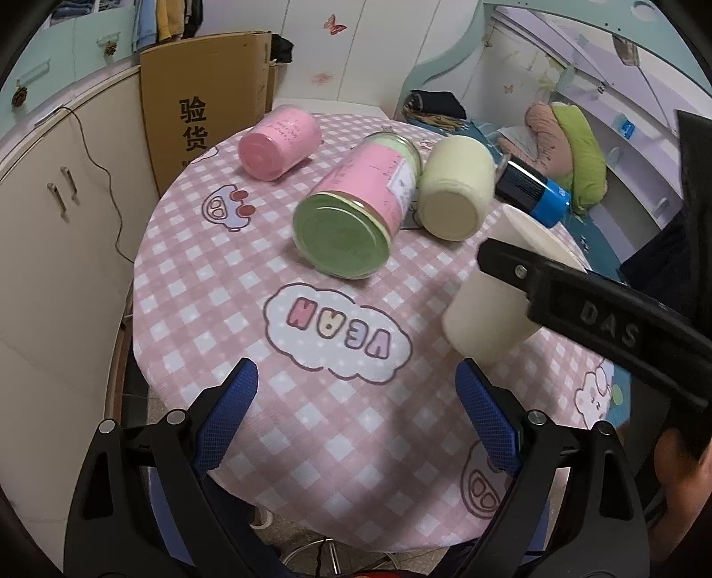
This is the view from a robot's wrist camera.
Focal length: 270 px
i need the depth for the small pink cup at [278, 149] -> About 0.220 m from the camera.
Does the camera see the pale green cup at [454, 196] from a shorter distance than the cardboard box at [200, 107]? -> yep
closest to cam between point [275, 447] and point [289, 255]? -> Closer: point [275, 447]
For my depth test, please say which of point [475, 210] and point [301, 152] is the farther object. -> Point [301, 152] is more distant.
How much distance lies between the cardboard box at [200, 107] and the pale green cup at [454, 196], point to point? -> approx 0.966 m
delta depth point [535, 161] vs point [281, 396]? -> Point [535, 161] sits 1.025 m further back.
